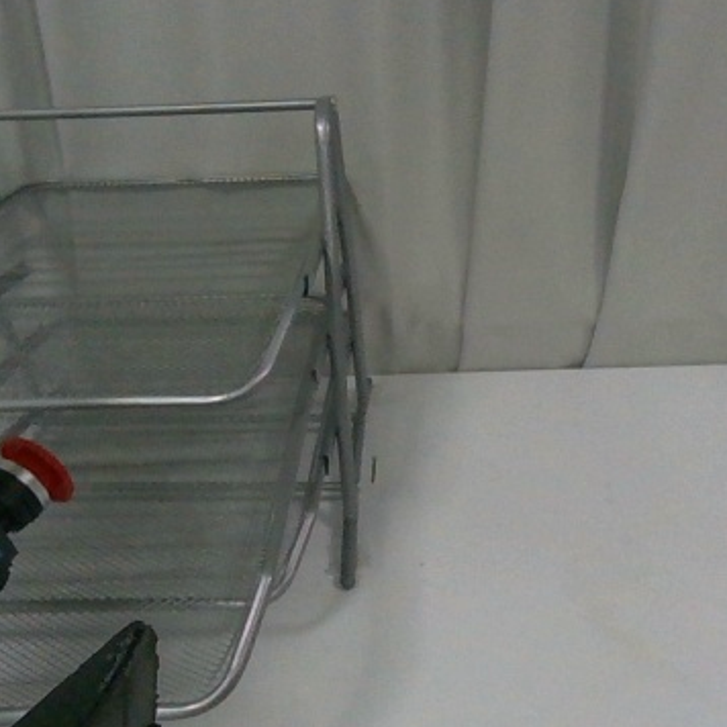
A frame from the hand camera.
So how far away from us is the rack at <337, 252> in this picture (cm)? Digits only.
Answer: 47.4
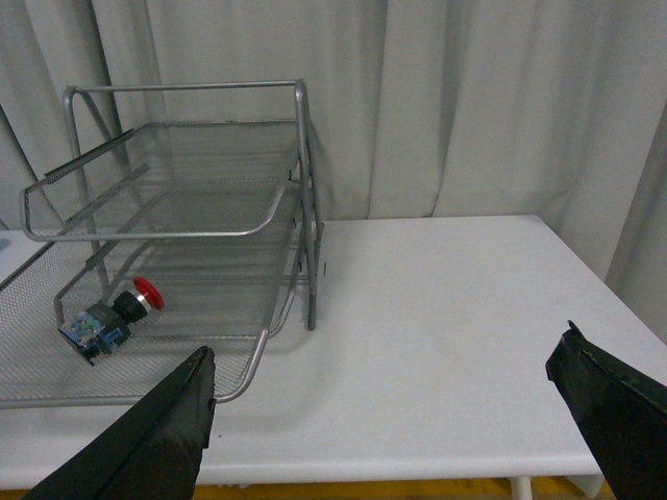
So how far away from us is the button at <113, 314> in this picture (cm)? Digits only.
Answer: 34.4
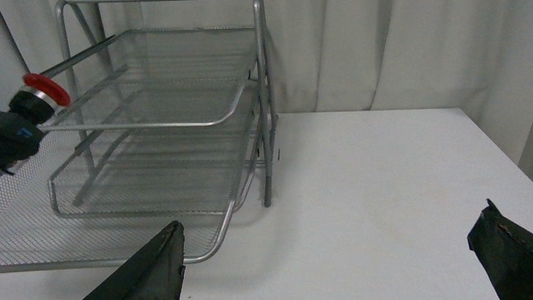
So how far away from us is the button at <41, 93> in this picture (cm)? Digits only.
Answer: 30.4
